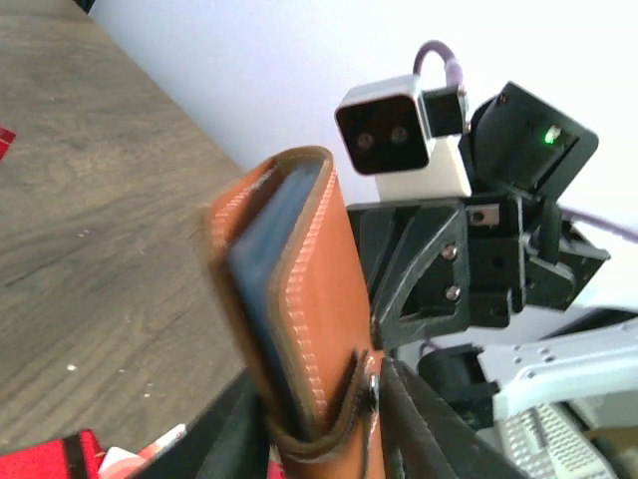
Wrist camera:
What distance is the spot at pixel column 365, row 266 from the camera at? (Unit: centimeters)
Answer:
Roughly 17.4 cm
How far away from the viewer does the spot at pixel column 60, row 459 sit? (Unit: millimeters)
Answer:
Roughly 237 mm
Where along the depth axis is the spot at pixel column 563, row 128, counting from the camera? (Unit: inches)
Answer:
Roughly 9.3 in
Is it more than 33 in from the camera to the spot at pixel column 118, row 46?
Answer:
No
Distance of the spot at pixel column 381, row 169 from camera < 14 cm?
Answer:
No
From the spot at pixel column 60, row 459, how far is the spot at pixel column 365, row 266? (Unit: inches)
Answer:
Roughly 8.9 in
